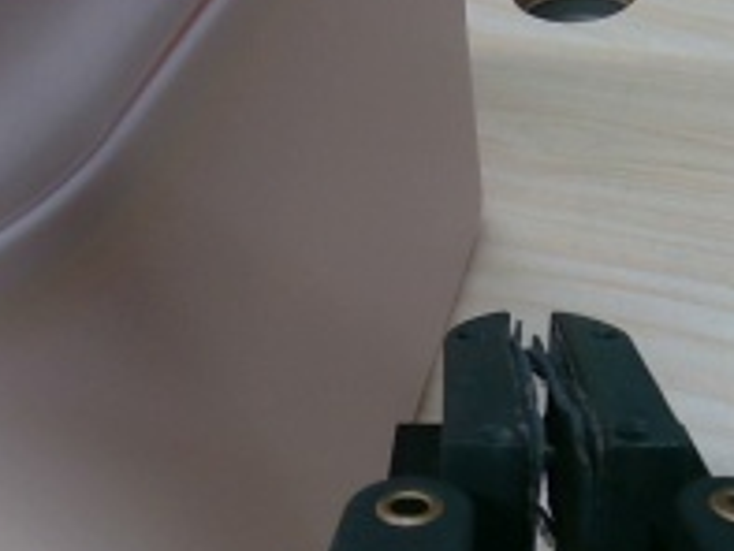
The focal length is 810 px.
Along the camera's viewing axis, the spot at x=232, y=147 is 95 mm out.
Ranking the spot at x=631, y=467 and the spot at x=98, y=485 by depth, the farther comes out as the spot at x=98, y=485.
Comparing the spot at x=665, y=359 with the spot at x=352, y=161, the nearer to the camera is the spot at x=352, y=161.
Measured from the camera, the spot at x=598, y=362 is 90 mm away.
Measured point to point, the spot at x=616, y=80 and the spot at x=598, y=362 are 208 mm apart.
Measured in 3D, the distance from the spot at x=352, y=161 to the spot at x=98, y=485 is 75 mm.
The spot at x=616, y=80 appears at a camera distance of 273 mm.
